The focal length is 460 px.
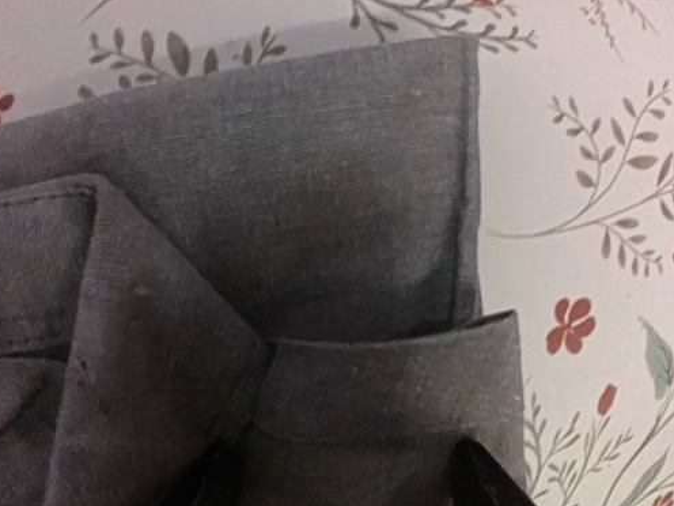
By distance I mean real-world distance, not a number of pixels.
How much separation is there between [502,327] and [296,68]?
6.2 cm

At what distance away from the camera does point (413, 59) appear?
0.267 ft

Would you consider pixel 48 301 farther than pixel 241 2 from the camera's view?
No

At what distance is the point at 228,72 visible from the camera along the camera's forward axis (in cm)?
7.8

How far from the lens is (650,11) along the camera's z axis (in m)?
0.111

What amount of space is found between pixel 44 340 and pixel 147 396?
0.025 metres

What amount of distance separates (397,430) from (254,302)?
0.037 metres

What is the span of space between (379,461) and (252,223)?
0.176 ft

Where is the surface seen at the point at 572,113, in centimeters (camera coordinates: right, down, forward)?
(6.3, -3.6, 10.8)

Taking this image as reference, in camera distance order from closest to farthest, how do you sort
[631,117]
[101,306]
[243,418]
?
1. [101,306]
2. [243,418]
3. [631,117]

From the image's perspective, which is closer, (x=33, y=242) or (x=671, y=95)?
(x=33, y=242)

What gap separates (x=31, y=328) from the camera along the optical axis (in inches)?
2.93

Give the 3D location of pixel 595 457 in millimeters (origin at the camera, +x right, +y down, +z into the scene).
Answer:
(78, 64, 117)

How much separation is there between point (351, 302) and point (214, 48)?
64mm

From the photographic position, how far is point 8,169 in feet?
0.235

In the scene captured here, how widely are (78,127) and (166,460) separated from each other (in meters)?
0.063

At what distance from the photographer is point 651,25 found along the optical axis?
0.111 meters

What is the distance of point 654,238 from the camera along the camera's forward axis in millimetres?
115

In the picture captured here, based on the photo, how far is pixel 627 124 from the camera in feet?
0.364

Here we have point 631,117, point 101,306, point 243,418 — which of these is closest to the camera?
point 101,306

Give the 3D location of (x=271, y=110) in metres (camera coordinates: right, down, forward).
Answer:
(-0.012, -0.025, 0.079)

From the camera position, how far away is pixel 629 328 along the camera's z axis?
4.55 inches

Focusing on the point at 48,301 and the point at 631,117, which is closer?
the point at 48,301
